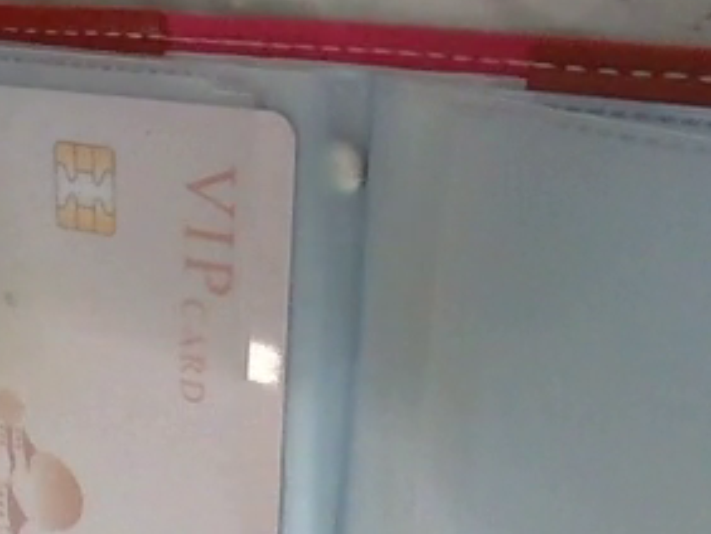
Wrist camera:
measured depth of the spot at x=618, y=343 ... 0.110 metres
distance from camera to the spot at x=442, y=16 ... 0.110 metres
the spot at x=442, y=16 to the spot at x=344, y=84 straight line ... 0.013 metres
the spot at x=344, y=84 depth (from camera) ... 0.112 metres
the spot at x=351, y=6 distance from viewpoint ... 0.112 metres
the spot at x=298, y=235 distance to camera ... 0.116 metres
